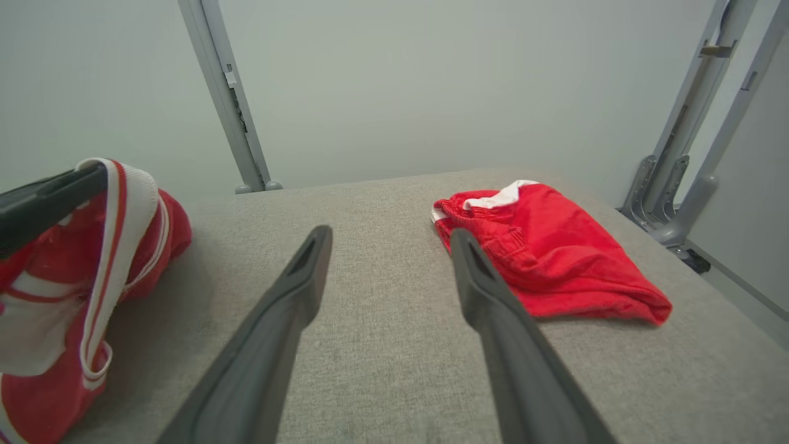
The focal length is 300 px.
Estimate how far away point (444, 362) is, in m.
0.20
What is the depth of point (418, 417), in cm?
17.9
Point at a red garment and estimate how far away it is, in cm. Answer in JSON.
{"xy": [568, 270], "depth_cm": 22.2}
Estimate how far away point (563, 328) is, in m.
0.22
